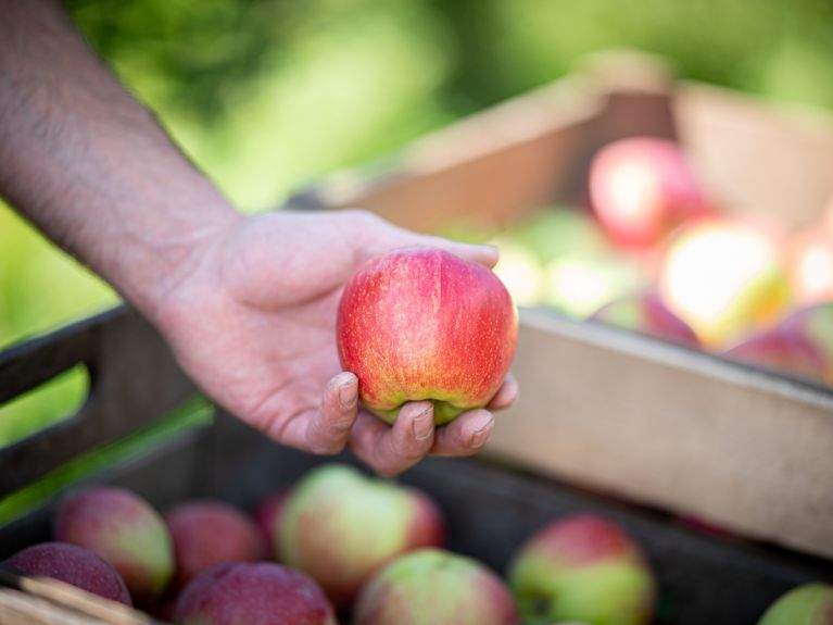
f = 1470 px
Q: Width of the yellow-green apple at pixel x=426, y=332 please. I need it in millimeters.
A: 70 millimeters
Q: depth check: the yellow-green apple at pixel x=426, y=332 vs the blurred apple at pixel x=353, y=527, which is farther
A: the blurred apple
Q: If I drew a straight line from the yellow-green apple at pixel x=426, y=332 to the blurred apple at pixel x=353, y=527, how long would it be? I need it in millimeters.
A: 160 millimeters
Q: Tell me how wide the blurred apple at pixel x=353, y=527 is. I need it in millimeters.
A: 76 millimeters
